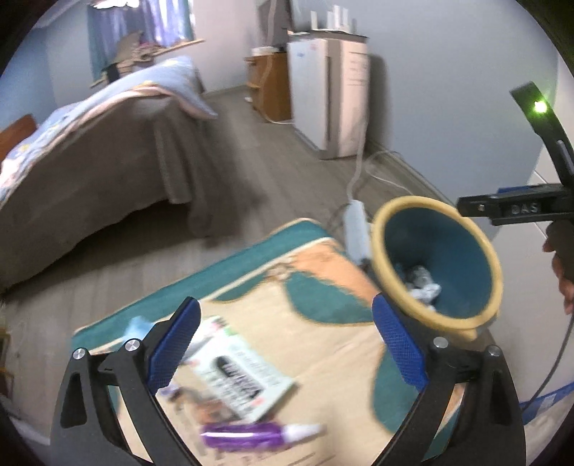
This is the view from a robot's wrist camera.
the white appliance @ (326, 96) z distance from camera: 739 millimetres
the blue scrap @ (138, 328) depth from viewpoint: 214 millimetres
camera-to-bed @ (107, 153) distance: 437 millimetres
closest between the bin @ (380, 251) and the patterned rug @ (323, 344): The patterned rug
camera range to point (135, 250): 655 millimetres
